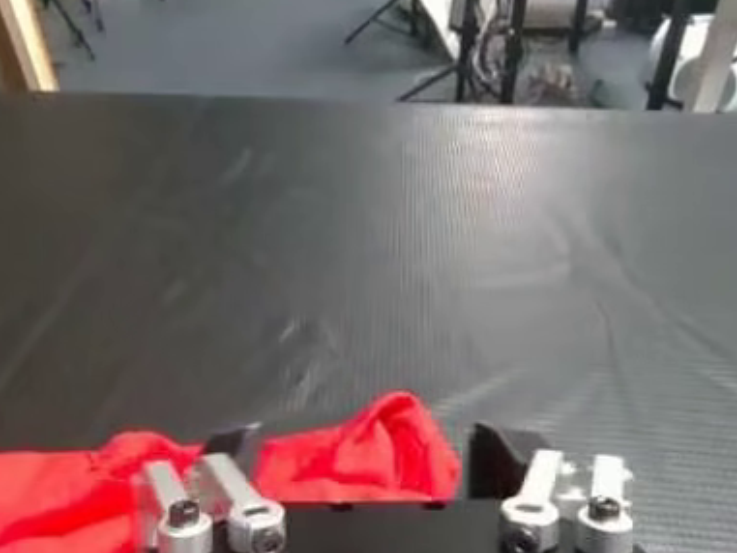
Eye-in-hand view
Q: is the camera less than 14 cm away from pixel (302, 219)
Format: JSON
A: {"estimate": false}
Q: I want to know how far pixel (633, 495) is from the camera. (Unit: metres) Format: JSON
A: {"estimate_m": 0.213}
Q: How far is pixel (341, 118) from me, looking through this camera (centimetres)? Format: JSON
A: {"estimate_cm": 44.7}
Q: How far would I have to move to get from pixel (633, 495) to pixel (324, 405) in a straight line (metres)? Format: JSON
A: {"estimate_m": 0.112}
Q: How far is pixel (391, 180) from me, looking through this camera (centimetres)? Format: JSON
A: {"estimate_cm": 38.0}
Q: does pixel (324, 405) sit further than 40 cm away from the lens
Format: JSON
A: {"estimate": false}
